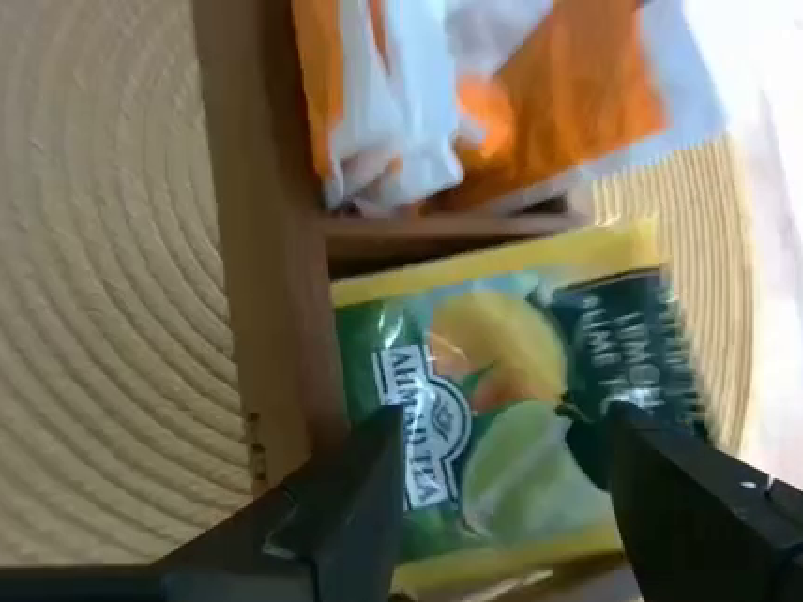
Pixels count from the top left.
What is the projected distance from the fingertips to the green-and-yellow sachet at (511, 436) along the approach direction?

Around 0.7 centimeters forward.

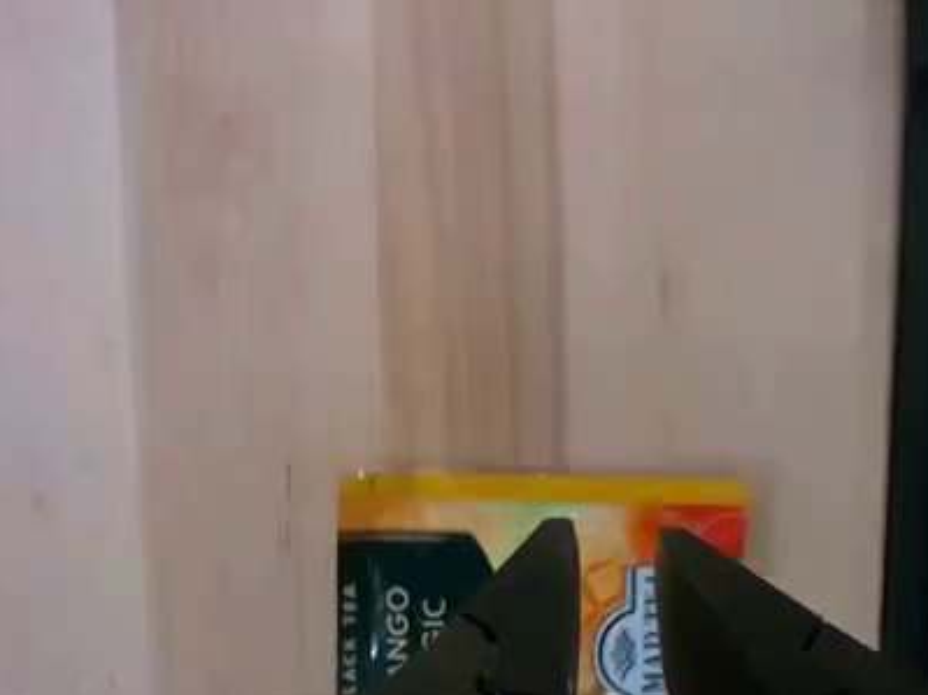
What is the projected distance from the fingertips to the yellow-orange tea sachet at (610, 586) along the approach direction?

Around 3.7 centimeters forward.

